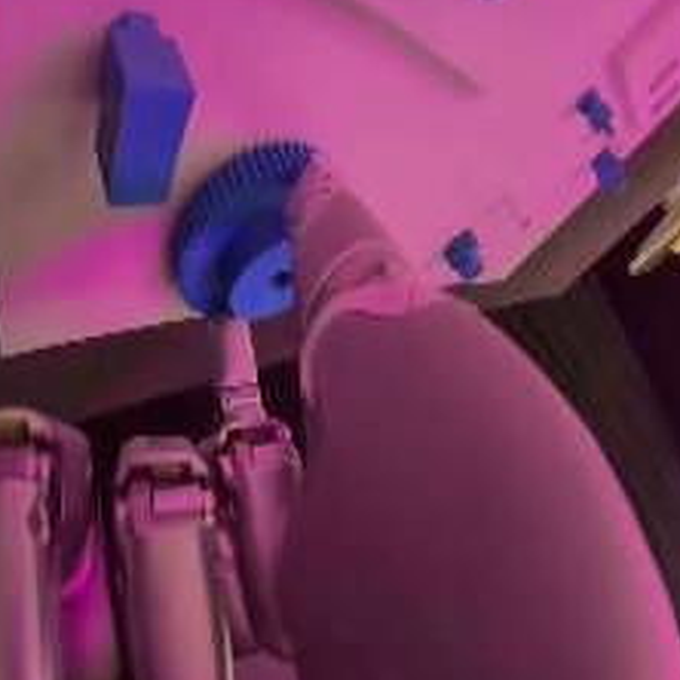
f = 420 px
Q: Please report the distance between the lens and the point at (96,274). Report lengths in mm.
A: Looks like 112 mm.
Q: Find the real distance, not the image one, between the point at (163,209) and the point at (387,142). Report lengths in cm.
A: Just about 7.7 cm.
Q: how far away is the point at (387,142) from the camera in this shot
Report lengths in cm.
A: About 14.0 cm from the camera.
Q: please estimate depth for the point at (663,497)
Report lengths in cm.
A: Around 133.6 cm.
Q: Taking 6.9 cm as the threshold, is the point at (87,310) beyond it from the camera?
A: yes
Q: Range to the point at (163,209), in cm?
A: I'd estimate 10.9 cm.
